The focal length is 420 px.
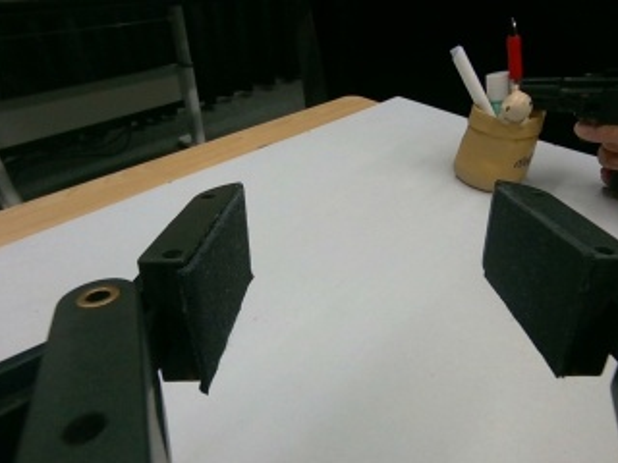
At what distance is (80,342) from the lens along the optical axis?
0.210ft

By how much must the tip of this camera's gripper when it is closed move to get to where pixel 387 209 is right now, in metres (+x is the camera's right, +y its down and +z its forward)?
(0.064, -0.017, 0.298)

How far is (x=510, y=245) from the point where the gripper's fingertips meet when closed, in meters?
0.04

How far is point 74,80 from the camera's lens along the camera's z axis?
1921 mm

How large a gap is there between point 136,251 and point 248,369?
6.20 inches

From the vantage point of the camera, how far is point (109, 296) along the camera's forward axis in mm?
76

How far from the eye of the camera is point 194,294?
0.08m

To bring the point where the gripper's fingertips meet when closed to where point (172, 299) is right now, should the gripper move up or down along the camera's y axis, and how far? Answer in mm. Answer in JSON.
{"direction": "down", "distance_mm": 17}

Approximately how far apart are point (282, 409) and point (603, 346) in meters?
0.19

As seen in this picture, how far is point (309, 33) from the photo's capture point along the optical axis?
1540 millimetres

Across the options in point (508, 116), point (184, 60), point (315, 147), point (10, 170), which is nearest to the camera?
point (508, 116)

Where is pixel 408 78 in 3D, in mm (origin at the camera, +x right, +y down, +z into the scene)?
(303, -466, 1252)

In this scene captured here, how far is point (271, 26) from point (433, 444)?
2.70 m

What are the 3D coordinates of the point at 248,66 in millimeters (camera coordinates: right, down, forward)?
(-361, -994, 2553)

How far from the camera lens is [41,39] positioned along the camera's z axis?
1773 millimetres

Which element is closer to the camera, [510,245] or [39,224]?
[510,245]

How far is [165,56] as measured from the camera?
85.12 inches

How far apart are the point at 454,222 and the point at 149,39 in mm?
2126

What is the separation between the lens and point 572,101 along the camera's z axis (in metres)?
0.36

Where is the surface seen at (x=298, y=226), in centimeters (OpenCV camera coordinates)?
(-0.9, -0.4, 38.4)

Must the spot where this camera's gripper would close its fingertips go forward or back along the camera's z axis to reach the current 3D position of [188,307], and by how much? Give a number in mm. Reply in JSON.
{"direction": "back", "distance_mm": 28}

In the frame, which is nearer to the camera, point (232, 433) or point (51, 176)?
point (232, 433)

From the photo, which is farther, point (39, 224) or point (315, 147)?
point (315, 147)

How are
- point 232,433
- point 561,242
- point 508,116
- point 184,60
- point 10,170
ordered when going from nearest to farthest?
point 561,242 < point 232,433 < point 508,116 < point 184,60 < point 10,170

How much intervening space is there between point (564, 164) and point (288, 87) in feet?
8.19

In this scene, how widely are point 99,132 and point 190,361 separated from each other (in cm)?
235.5

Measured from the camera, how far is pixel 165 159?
53.4 cm
